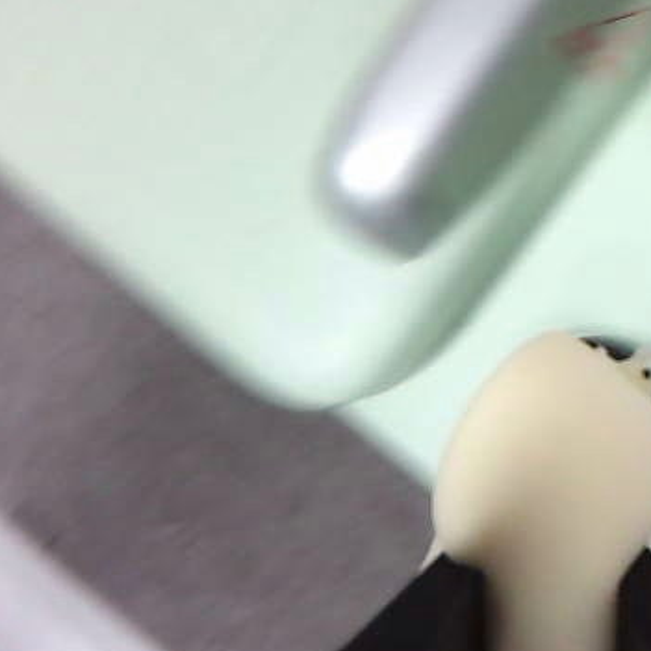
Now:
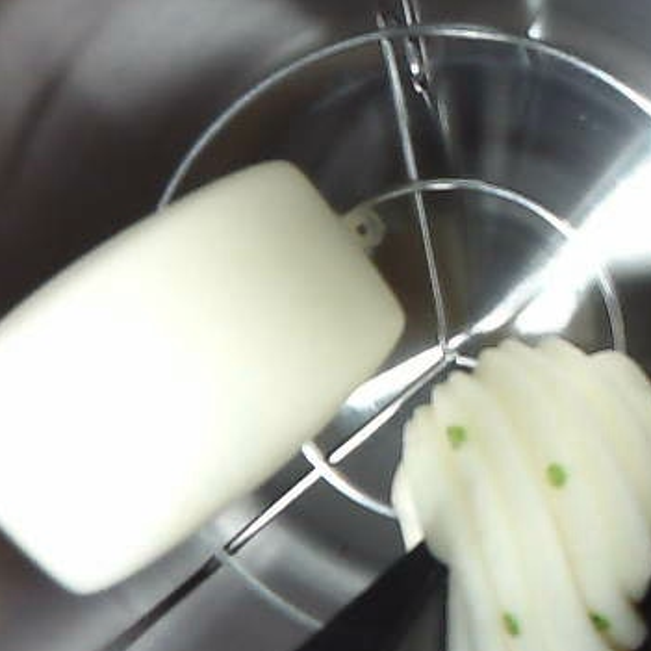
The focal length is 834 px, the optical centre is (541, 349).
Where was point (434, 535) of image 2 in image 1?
moved
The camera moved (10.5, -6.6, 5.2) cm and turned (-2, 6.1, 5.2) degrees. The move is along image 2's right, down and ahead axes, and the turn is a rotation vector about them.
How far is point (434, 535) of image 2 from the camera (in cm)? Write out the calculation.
Match in image 1: it moved, so can't triangulate
Depth by eye ~ 11.2 cm
